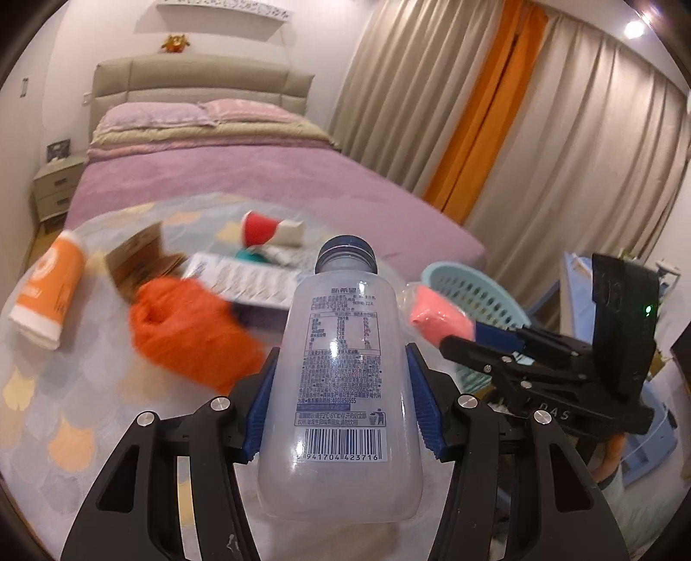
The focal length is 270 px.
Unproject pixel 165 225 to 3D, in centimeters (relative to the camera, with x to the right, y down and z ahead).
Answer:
(-24.8, -8.4, 29.8)

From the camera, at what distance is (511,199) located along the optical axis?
154.5 centimetres

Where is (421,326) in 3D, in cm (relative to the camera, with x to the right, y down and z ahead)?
(5.1, 2.7, 17.4)

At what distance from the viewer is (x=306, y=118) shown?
2.298m

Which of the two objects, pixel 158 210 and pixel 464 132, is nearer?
pixel 158 210

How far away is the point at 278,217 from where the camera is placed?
1.306 ft

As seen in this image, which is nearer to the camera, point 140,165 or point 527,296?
point 140,165

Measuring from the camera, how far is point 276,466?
0.226 feet

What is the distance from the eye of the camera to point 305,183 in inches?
43.90

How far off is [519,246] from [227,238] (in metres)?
1.871

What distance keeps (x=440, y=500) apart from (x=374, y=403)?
184 millimetres

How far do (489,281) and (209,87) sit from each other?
2183mm

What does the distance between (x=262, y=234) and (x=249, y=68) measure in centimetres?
218.3

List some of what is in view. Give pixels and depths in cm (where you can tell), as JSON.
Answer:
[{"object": "orange plastic bag", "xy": [190, 332], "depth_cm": 16.1}, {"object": "white printed box", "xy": [246, 281], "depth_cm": 23.3}, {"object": "red paper cup", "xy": [264, 229], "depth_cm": 28.5}, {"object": "round table", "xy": [65, 414]}, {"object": "clear plastic bottle", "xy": [341, 380]}, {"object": "orange tube", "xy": [48, 289]}]

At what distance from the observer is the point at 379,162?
223.7cm

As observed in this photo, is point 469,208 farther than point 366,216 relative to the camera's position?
Yes

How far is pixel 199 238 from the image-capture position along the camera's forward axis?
0.304 meters

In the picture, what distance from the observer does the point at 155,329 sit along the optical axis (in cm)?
15.4
